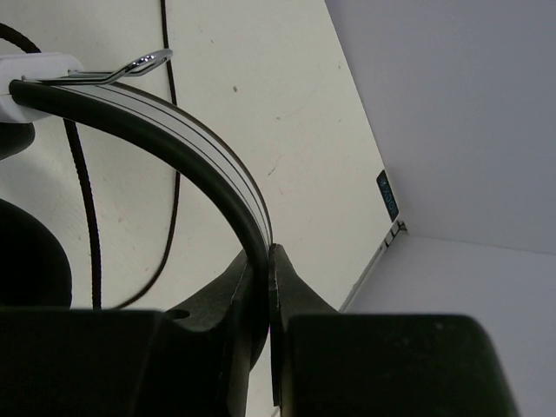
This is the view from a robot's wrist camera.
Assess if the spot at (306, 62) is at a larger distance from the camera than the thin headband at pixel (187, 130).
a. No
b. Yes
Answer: b
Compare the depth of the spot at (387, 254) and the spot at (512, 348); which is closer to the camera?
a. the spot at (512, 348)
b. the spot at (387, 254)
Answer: a
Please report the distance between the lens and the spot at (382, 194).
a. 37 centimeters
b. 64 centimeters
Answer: b
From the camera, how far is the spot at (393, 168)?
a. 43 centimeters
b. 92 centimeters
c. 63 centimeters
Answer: c
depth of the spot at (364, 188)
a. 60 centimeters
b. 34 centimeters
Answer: a
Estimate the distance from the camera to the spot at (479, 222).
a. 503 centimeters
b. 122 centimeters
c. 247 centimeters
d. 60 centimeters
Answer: d
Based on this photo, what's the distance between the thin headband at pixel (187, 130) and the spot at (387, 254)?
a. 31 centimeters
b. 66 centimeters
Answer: b
